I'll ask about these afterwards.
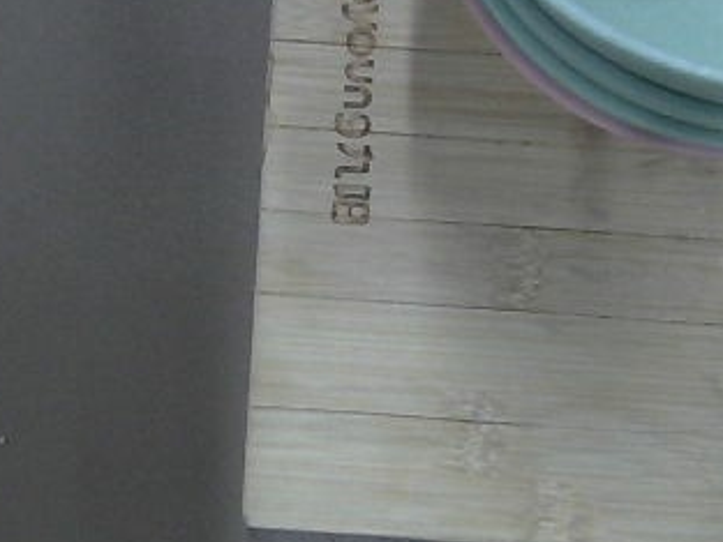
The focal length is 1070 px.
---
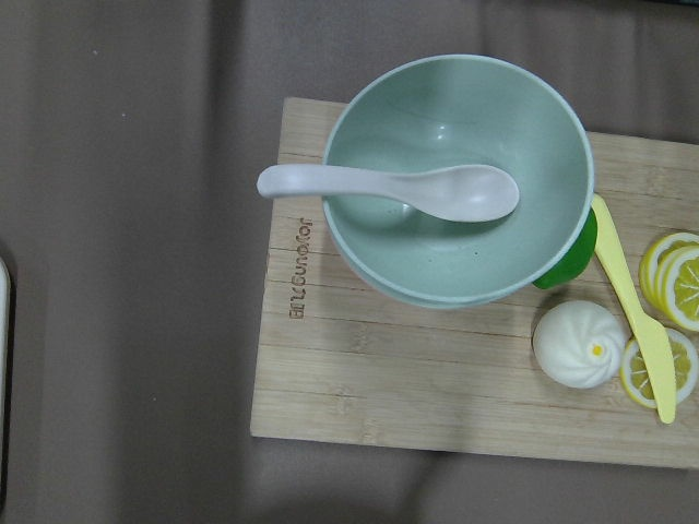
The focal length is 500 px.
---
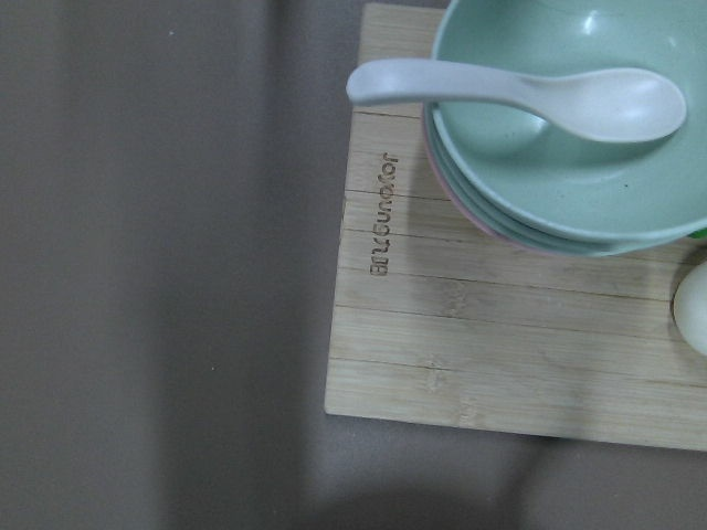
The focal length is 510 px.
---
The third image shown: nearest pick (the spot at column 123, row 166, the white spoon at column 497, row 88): the white spoon at column 497, row 88
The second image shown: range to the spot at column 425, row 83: 11.0 inches
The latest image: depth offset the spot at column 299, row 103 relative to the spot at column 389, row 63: 4.5 inches
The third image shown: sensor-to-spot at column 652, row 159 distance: 8.9 inches
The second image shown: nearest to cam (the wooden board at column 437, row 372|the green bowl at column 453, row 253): the green bowl
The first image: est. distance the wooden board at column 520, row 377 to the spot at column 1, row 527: 6.0 inches
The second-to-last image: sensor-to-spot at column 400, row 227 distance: 12.0 inches
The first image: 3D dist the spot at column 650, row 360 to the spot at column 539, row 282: 1.4 inches
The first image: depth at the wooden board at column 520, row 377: 11.3 inches
